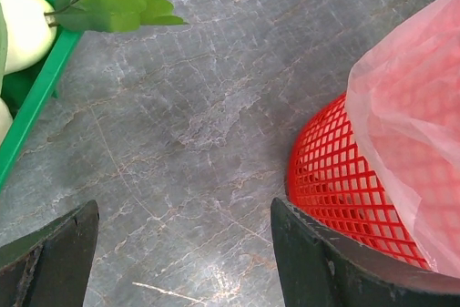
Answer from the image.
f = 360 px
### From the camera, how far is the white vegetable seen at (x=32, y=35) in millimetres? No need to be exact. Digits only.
242

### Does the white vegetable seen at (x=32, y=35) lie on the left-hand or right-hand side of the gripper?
left

